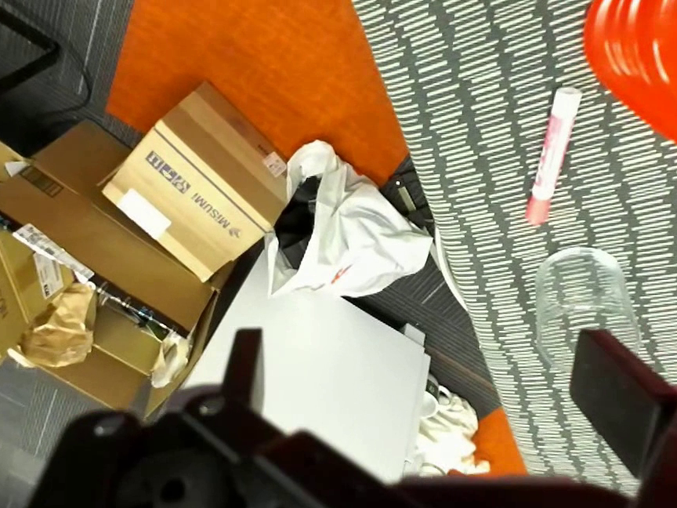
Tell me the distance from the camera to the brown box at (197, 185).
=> 43.5 inches
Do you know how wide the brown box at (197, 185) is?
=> 11.2 inches
